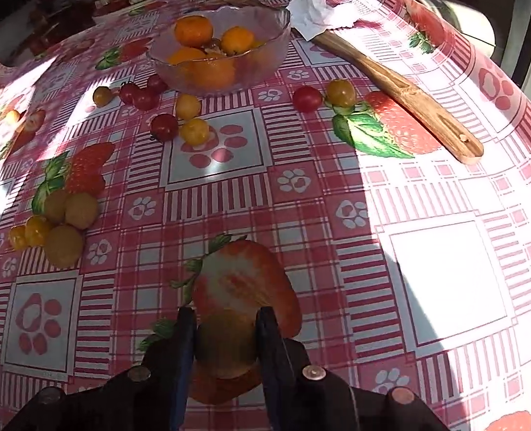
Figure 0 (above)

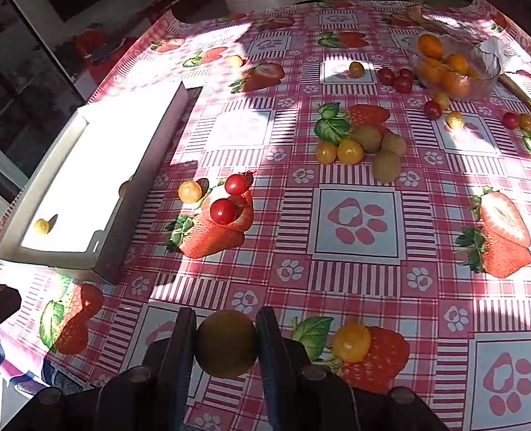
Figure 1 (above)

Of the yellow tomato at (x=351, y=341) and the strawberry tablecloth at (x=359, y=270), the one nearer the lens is the yellow tomato.
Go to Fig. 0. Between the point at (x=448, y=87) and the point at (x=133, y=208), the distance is 27.3 centimetres.
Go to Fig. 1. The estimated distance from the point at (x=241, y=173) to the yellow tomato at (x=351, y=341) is 18.5 centimetres.
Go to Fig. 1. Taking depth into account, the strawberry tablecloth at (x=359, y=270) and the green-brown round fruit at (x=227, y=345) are 13.1 centimetres apart.
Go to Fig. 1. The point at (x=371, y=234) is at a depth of 22.0 centimetres.
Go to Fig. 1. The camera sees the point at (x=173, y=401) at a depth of 6.4 centimetres.
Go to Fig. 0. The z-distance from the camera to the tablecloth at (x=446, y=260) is 14.2 centimetres.
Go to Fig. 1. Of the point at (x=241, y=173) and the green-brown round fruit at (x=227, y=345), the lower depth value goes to the green-brown round fruit at (x=227, y=345).
